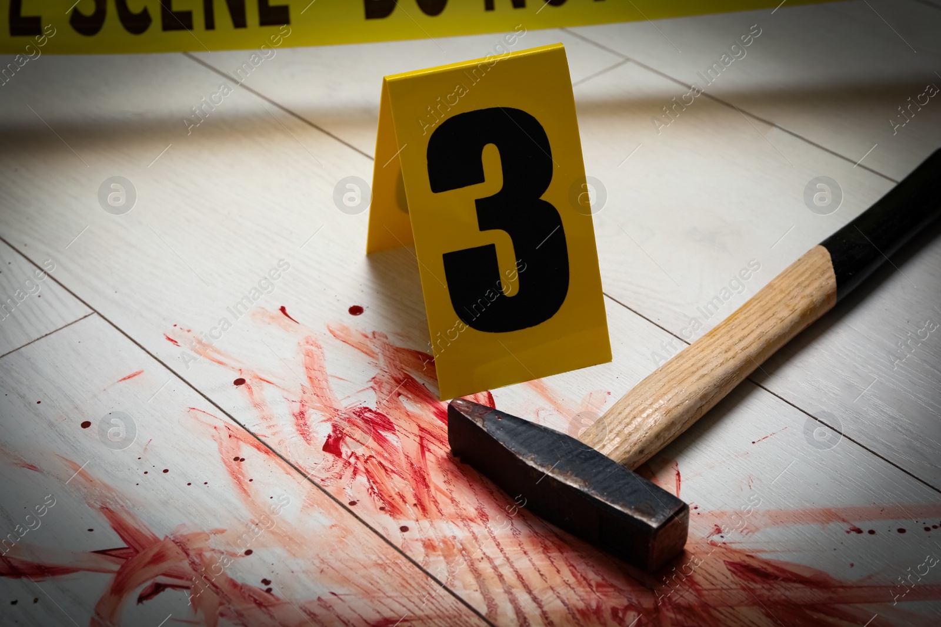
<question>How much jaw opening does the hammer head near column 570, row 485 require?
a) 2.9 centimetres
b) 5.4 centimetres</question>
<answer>a) 2.9 centimetres</answer>
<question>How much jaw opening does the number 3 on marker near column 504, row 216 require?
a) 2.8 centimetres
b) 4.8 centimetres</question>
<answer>b) 4.8 centimetres</answer>
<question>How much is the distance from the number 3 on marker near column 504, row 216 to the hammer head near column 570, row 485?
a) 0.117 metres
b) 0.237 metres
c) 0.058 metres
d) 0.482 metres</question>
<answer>a) 0.117 metres</answer>
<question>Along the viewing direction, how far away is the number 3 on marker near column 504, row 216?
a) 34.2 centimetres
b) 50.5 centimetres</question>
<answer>b) 50.5 centimetres</answer>
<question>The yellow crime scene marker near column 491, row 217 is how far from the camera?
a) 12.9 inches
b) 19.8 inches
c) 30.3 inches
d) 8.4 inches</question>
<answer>b) 19.8 inches</answer>
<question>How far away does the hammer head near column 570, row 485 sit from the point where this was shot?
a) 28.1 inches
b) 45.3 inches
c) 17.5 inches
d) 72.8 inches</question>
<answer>c) 17.5 inches</answer>
